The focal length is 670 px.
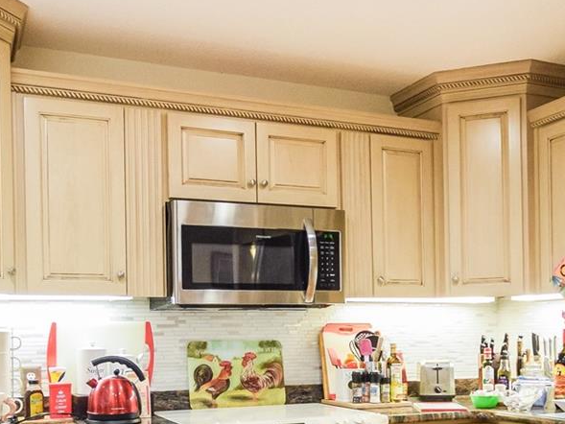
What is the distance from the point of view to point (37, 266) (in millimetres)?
2671

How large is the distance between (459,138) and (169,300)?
164 centimetres

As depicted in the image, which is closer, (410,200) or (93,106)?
(93,106)

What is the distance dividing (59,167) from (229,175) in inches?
28.7

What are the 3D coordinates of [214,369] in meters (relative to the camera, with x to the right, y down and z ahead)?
(-0.33, 0.77, 3.15)

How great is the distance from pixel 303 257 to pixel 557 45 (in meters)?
1.48

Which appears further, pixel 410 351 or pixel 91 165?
pixel 410 351

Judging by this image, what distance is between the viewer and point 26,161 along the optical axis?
107 inches

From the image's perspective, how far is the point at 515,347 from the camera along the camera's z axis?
3.55m

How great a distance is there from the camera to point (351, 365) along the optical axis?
3.32m

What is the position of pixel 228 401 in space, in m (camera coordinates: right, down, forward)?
(-0.26, 0.92, 3.12)

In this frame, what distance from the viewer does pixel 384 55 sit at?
321 centimetres

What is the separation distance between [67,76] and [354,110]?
1.46 m

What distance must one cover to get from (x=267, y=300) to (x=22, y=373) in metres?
1.09

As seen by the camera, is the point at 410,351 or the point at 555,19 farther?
the point at 410,351

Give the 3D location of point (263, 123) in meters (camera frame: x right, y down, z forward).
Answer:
(-0.09, -0.39, 3.18)

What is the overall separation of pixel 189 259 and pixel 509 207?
1572mm

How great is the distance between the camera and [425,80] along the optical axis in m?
3.49

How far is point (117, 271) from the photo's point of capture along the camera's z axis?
2801mm

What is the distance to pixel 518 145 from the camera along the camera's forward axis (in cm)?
330

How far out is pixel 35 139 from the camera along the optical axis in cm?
276
